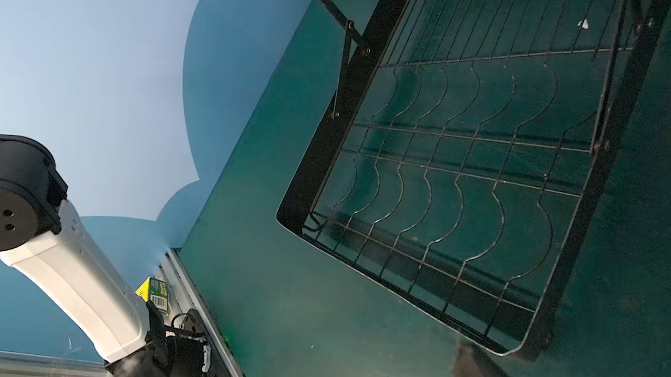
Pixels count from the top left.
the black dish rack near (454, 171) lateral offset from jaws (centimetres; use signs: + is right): +17.0
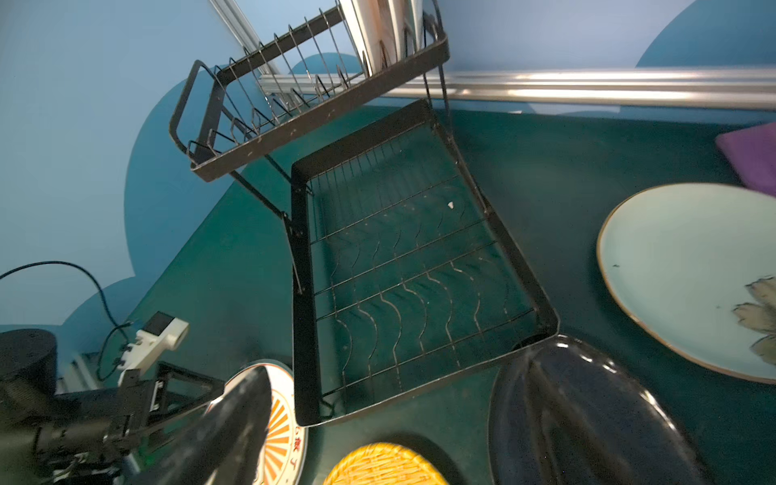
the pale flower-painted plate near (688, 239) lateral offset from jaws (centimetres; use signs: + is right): +33.7
